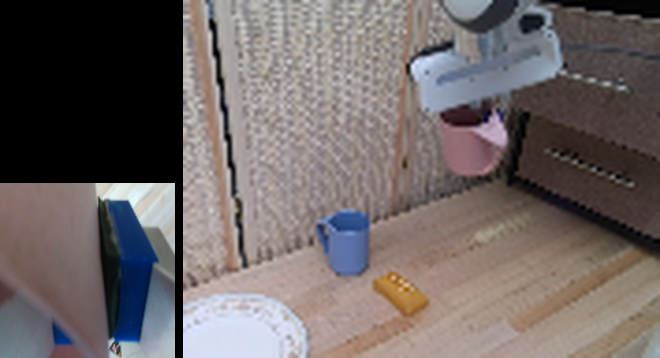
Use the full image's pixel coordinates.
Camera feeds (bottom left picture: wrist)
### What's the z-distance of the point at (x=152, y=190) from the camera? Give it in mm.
I'd estimate 421 mm.

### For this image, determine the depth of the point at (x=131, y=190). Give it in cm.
40.3 cm from the camera.

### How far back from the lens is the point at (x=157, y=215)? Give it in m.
It's about 0.453 m away.

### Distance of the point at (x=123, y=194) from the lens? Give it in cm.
I'd say 40.0 cm.

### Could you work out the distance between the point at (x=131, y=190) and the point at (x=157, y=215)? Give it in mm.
The distance is about 101 mm.

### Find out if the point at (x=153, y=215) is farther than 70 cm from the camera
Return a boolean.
false

